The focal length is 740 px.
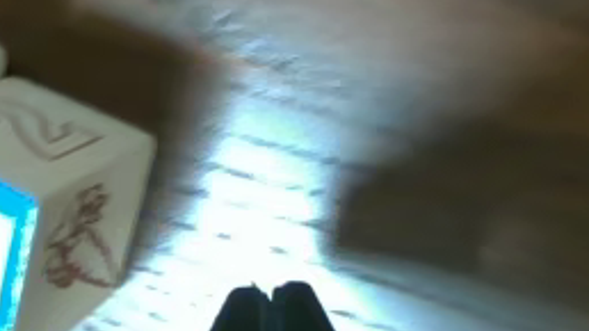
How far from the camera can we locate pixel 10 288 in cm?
9.3

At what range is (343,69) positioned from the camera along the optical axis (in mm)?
103

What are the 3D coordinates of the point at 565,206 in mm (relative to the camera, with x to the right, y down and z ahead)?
(35, 5, 99)

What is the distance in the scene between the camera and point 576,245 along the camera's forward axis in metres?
0.100

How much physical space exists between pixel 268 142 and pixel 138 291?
36 millimetres

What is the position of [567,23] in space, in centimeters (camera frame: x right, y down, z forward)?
(3.4, -1.8, 9.2)

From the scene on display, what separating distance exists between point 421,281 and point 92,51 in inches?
2.39

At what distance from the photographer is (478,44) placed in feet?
0.317

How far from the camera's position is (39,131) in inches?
4.07

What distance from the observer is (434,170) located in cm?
10.3

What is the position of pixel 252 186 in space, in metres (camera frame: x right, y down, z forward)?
(-0.006, 0.003, 0.113)

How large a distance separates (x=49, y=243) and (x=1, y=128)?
0.019 m

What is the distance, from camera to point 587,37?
92 millimetres

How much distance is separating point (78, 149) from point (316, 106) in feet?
0.111

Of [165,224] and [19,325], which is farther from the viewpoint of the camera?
[165,224]

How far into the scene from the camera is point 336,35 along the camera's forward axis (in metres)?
0.102

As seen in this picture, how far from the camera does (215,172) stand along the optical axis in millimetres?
114

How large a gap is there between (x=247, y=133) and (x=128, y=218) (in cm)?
2.3
